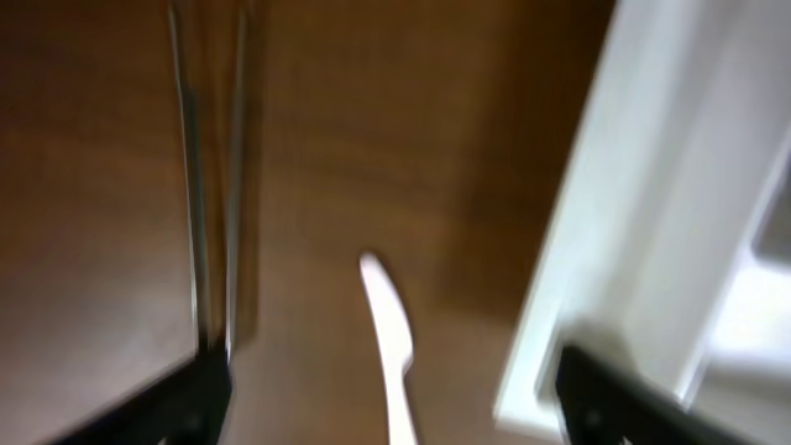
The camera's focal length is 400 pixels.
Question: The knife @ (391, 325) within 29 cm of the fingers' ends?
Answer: Yep.

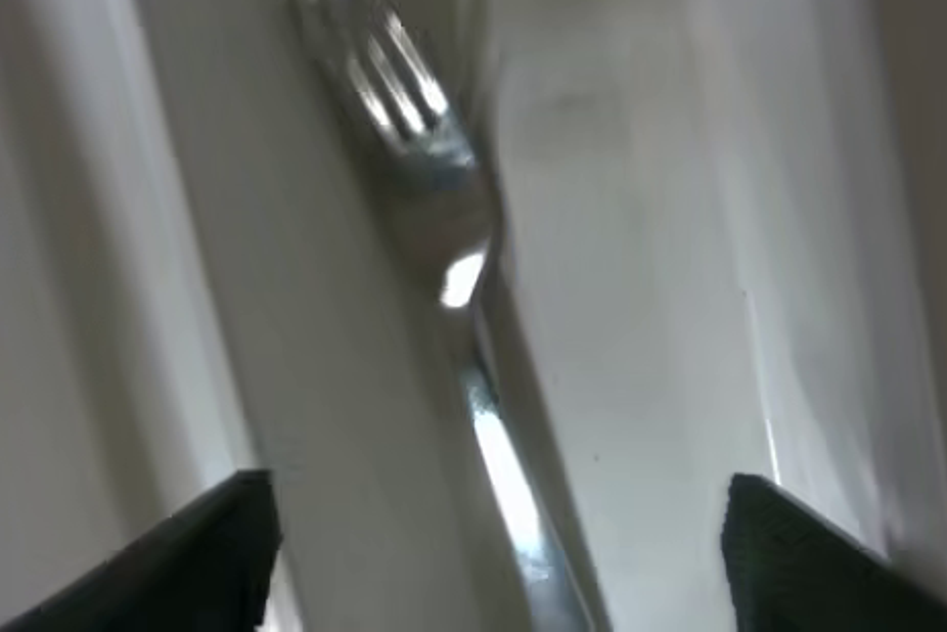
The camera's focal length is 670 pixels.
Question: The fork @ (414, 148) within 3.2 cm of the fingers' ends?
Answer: Nope.

